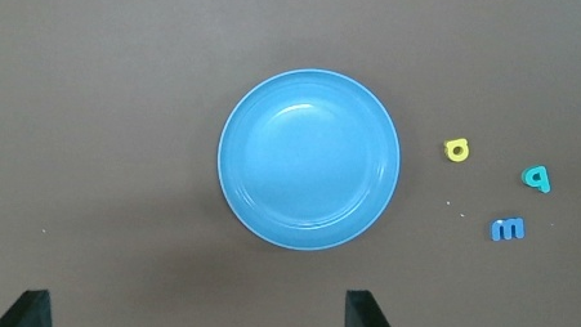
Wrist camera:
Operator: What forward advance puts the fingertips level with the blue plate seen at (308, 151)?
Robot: 0.394 metres
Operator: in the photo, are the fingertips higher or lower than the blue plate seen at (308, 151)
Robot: lower
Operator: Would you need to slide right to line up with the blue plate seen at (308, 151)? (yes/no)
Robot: yes
